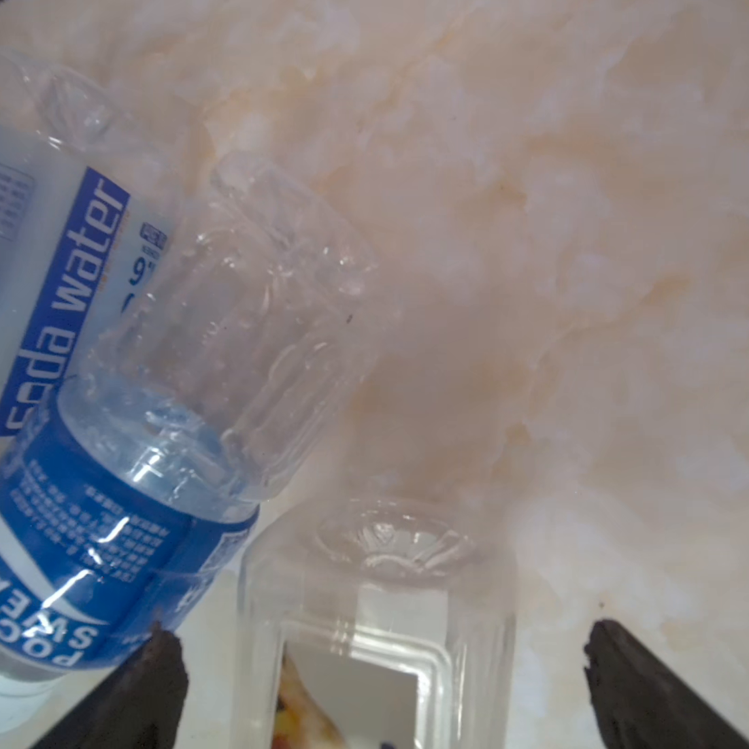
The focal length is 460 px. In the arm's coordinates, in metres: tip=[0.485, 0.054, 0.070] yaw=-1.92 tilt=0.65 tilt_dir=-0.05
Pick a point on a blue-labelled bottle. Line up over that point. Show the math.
Blue-labelled bottle: at (111, 514)
Spot straight below the gripper: (416, 581)
Offset right in the image: about -0.059 m
Offset up in the image: about 0.025 m
Image right, in the arm's axes = (cos(yaw), sin(yaw)) = (cos(-1.92), sin(-1.92)) = (-0.342, -0.940)
Image up, in the arm's axes = (-sin(yaw), cos(yaw)) = (0.940, -0.342)
Move = offset right * image right + offset up * image up = -0.059 * (-0.342, -0.940) + 0.025 * (0.940, -0.342) = (0.044, 0.047) m
Target = tip + move = (0.485, 0.054) + (0.044, 0.047) = (0.529, 0.101) m
Distance to move = sqrt(0.044^2 + 0.047^2) = 0.064 m
Lined up already (within 0.02 m)? 0.064 >= 0.02, so no
